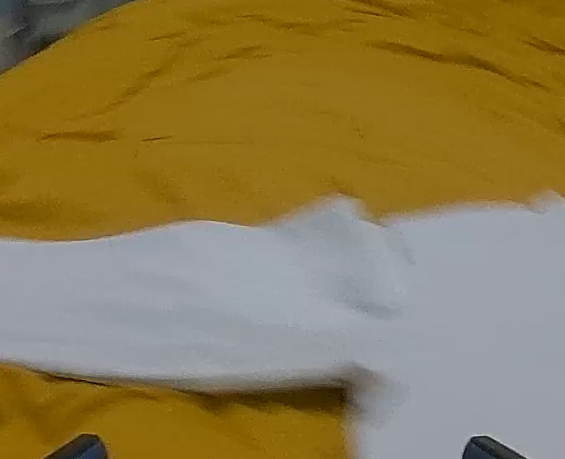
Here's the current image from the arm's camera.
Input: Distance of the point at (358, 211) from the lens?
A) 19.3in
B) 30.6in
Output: A)
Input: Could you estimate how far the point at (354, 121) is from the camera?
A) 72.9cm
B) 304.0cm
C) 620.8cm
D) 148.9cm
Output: A)
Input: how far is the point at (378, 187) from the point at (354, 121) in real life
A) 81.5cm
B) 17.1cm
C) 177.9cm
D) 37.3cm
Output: B)
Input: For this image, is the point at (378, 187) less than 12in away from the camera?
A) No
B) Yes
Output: A)
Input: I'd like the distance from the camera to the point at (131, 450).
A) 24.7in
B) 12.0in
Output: B)
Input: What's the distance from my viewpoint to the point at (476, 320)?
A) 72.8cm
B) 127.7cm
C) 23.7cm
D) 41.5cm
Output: D)
